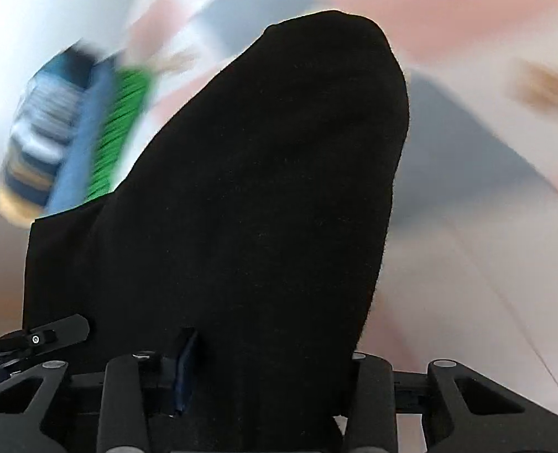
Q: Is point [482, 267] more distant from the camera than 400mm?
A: Nope.
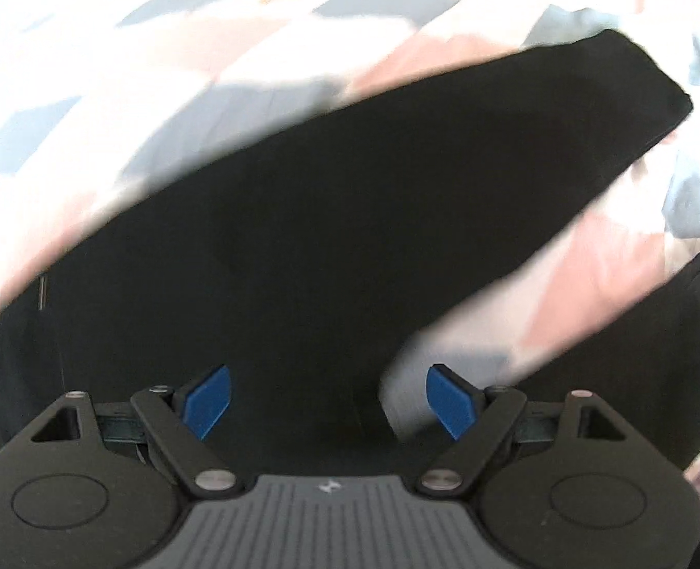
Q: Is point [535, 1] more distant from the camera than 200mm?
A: Yep.
